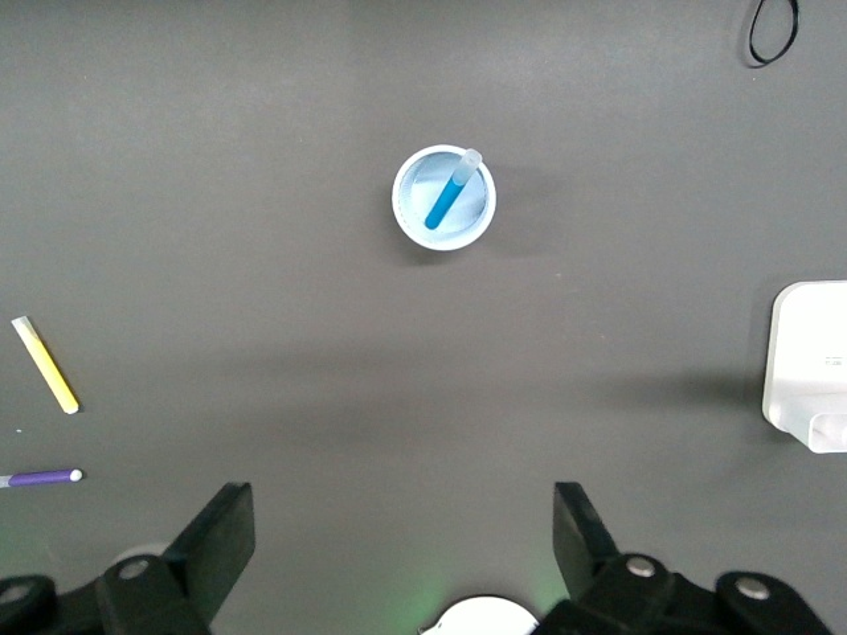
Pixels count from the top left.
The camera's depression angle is 74°.
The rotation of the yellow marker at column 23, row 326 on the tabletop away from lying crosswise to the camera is 68°.
